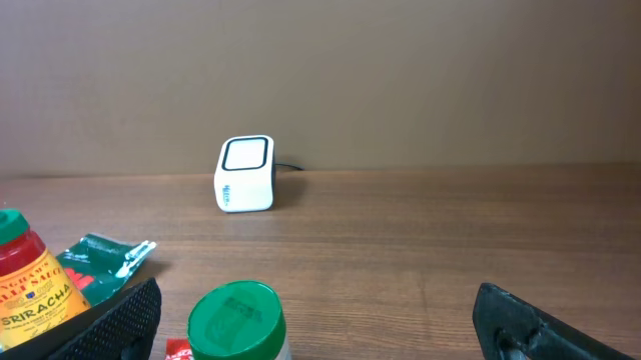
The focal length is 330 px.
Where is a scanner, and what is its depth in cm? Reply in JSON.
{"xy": [246, 175], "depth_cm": 49.8}
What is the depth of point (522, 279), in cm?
34.3
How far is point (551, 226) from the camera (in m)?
0.422
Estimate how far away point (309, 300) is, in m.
0.340
